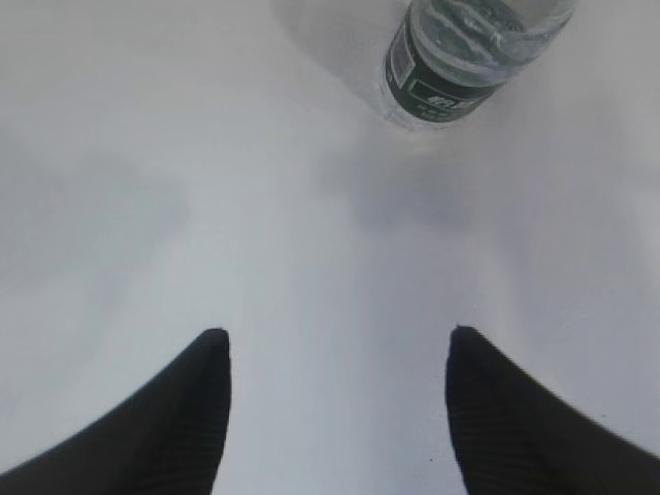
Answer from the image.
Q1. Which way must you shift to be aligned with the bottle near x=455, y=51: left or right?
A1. right

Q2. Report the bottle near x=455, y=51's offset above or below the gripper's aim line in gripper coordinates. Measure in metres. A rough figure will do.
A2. up by 0.07

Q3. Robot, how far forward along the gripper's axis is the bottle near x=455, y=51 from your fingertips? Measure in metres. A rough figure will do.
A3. 0.11

